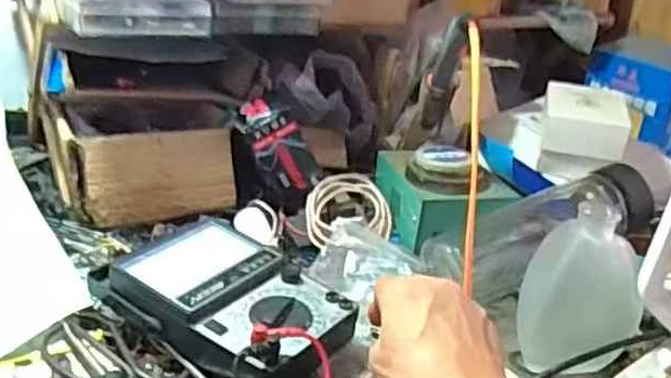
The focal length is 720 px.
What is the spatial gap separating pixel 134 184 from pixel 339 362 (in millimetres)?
263

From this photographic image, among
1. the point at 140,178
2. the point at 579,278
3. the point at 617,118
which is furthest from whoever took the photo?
the point at 617,118

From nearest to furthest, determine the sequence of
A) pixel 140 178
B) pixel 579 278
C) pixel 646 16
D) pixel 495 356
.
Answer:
pixel 495 356, pixel 579 278, pixel 140 178, pixel 646 16

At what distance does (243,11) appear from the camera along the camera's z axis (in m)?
0.675

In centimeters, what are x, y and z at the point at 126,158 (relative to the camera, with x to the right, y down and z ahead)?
(-19.2, -2.8, 65.8)

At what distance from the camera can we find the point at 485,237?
65.5 centimetres

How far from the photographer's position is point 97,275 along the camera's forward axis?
0.568 m

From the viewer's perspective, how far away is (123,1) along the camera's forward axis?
60.0 centimetres

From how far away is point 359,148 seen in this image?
80.1 centimetres

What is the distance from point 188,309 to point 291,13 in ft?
1.056

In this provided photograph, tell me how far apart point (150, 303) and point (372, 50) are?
1.423 feet

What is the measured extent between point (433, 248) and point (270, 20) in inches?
10.62

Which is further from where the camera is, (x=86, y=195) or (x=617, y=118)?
(x=617, y=118)

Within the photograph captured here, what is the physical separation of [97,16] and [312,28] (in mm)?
208

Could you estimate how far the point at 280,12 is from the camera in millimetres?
690

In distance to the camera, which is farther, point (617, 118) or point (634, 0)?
point (634, 0)

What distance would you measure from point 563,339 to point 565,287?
1.54 inches

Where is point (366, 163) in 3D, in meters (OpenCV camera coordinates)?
(0.035, -0.029, 0.802)

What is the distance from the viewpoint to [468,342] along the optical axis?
426 millimetres

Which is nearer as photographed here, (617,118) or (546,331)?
(546,331)

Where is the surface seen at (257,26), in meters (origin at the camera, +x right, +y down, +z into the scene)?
(-0.075, -0.156, 0.690)

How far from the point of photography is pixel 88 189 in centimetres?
65.7

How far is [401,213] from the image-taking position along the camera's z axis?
0.705 m
